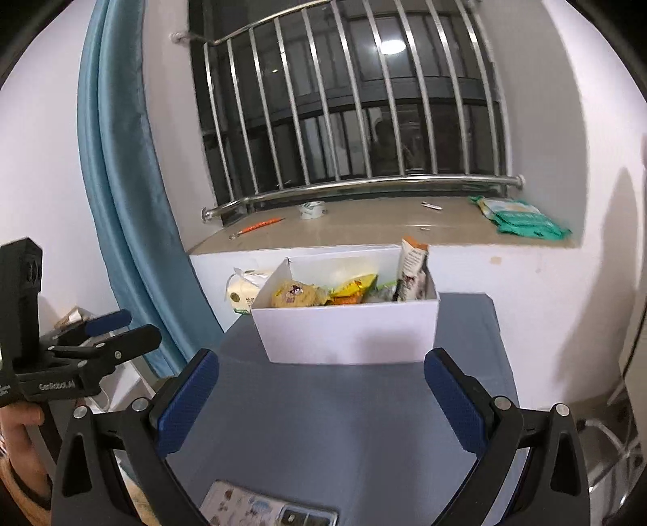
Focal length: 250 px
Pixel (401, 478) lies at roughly 8.2 in from the camera.
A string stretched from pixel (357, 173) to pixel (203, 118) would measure 28.1 in.
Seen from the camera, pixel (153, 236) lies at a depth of 24.0 in.
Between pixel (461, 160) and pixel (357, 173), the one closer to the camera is pixel (461, 160).
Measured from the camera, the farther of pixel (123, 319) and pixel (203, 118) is pixel (203, 118).
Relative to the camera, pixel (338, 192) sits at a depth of 41.8 in.
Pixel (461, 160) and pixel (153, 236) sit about 42.7 in from each other.
